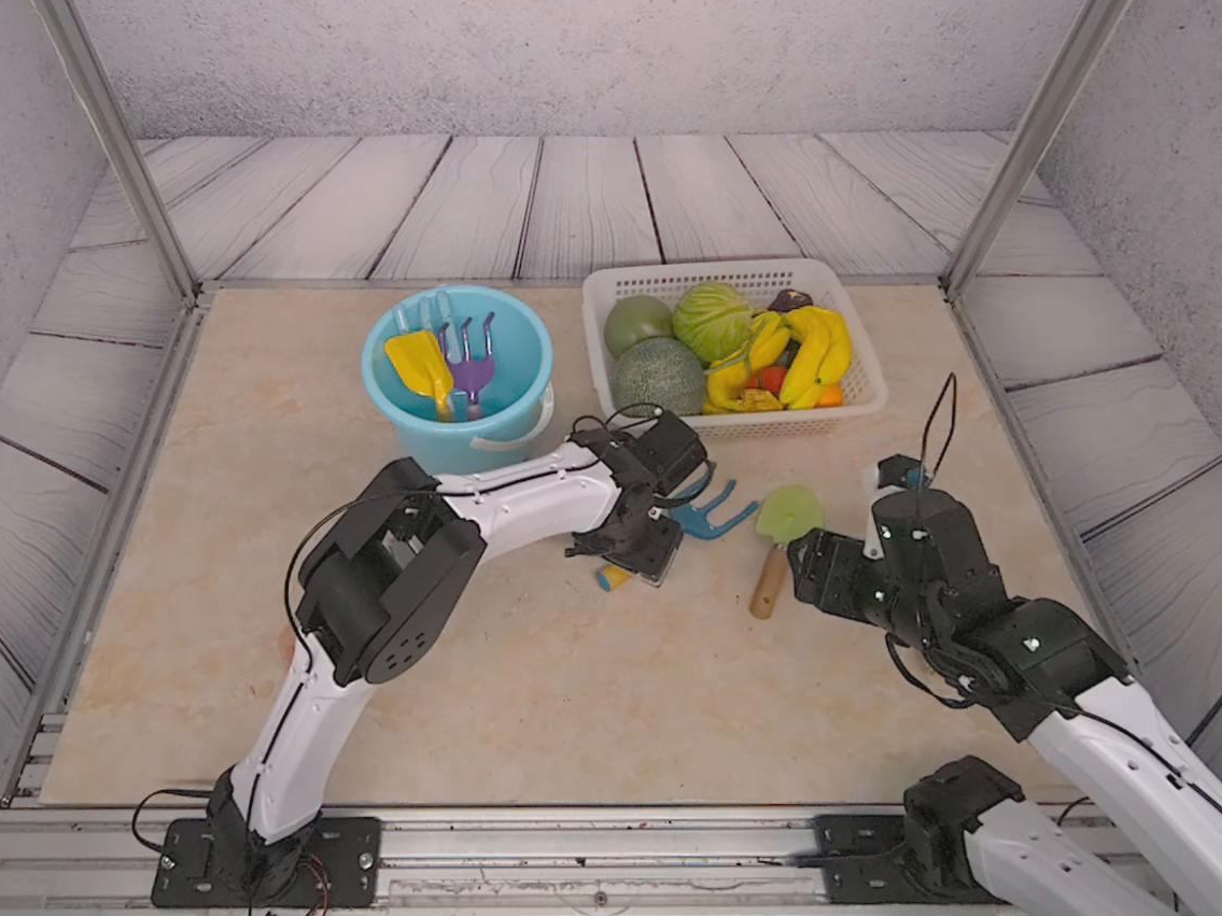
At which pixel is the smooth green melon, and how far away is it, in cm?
(636, 315), 109.2 cm
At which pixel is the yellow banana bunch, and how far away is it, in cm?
(823, 356), 98.8 cm
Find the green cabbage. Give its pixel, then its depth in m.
(714, 319), 1.007 m
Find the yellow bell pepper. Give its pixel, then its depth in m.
(727, 381), 1.047 m
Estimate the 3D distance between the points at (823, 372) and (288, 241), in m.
0.775
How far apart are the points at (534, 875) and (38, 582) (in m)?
0.614
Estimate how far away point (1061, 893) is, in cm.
56.3
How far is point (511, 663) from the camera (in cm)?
86.9
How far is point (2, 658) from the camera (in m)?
0.845
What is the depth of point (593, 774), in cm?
80.0
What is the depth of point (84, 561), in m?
0.995
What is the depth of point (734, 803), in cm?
78.4
